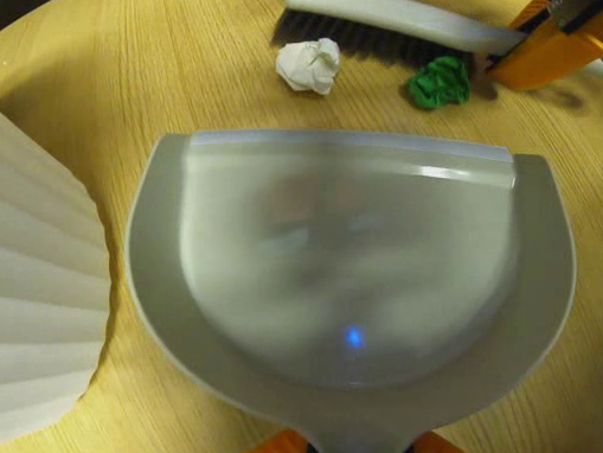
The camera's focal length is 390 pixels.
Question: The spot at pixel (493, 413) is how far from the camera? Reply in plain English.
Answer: From the lens, the spot at pixel (493, 413) is about 0.153m away.

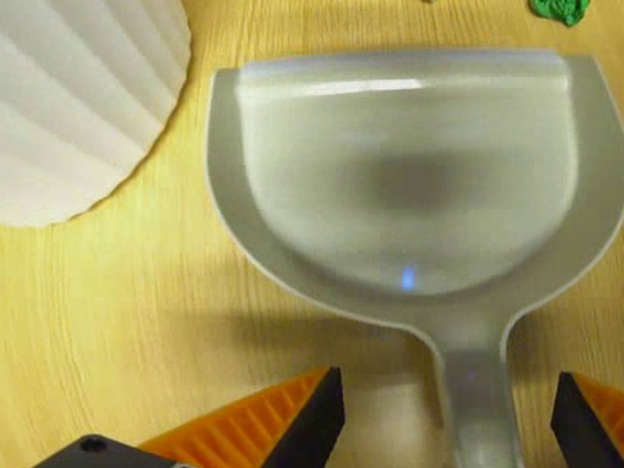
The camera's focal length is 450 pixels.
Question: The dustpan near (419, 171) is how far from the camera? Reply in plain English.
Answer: From the lens, the dustpan near (419, 171) is about 0.207m away.

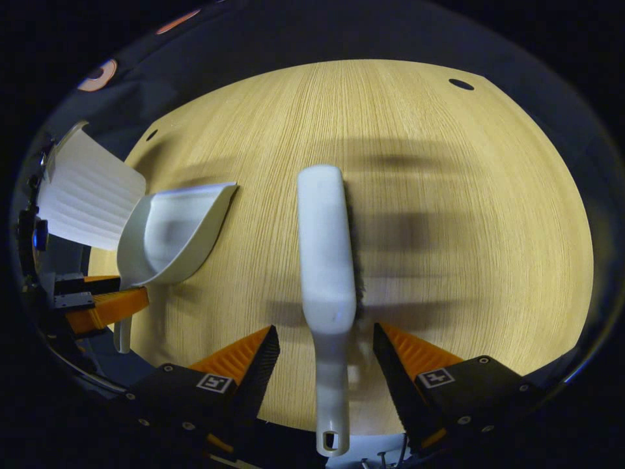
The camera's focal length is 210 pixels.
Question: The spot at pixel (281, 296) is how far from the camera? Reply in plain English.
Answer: From the lens, the spot at pixel (281, 296) is about 0.171m away.

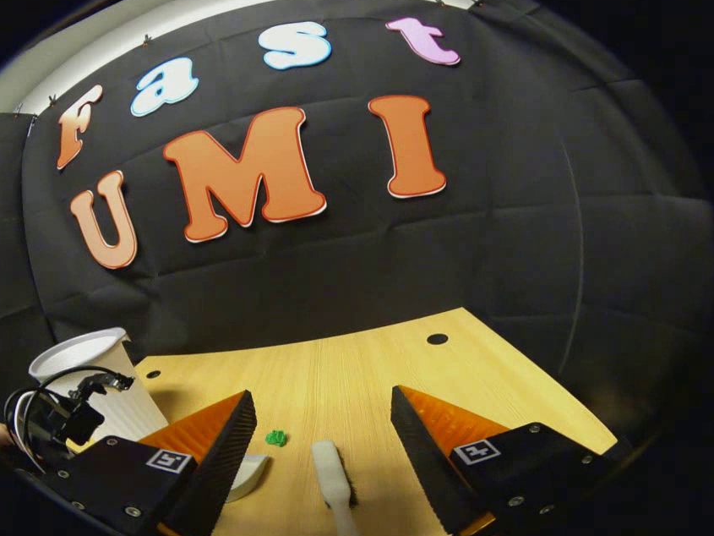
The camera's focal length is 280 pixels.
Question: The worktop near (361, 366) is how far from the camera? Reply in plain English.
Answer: From the lens, the worktop near (361, 366) is about 0.566m away.

